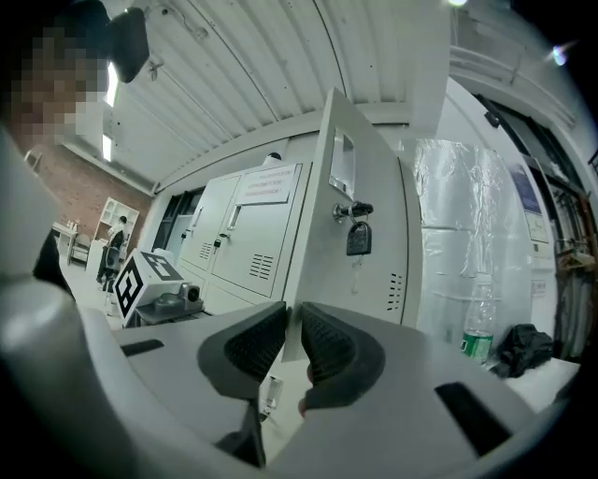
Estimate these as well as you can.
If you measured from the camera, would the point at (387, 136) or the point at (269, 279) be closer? the point at (269, 279)
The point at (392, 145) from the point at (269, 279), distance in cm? approx. 119.2cm
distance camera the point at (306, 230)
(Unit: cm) approx. 12.6cm
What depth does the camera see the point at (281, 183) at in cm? approx. 44.4cm
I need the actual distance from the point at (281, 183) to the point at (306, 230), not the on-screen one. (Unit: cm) approx. 36.2cm
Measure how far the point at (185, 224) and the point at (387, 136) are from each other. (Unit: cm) approx. 329.4cm
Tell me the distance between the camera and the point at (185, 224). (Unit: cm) approx. 235.4cm
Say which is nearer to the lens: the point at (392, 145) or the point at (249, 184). the point at (249, 184)
